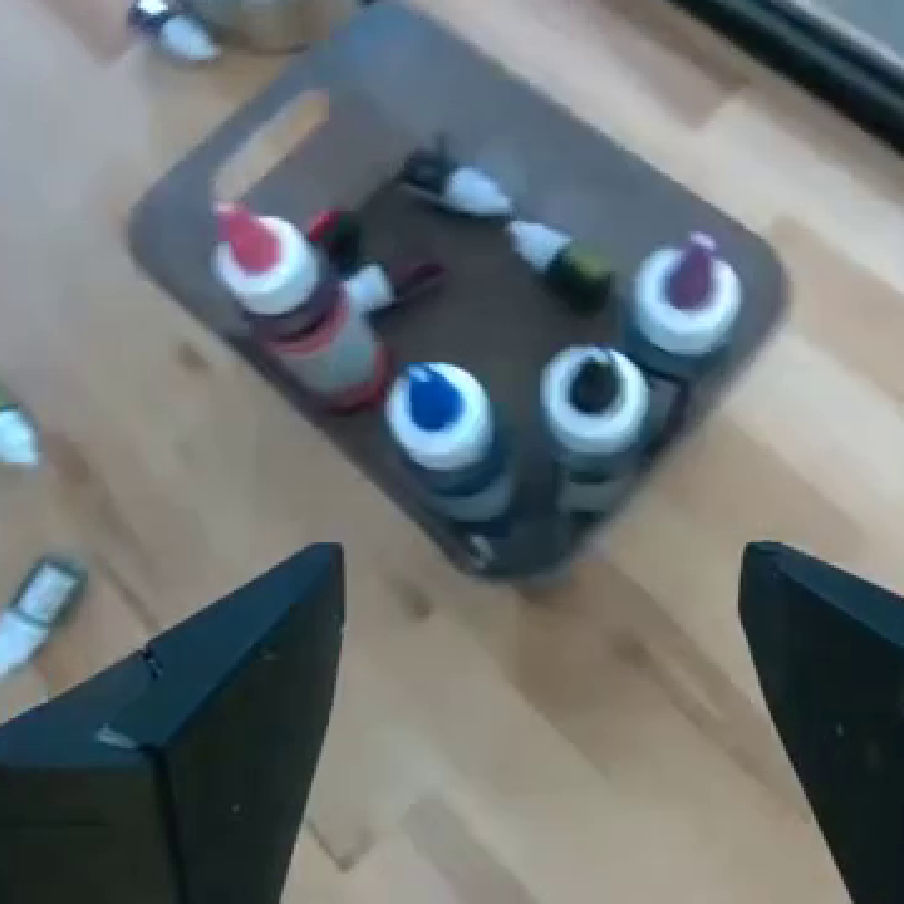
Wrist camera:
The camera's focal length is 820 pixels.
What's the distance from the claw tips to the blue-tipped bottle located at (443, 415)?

119 millimetres.

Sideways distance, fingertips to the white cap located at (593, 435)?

Right: 19 millimetres.

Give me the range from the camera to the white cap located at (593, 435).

223 millimetres.

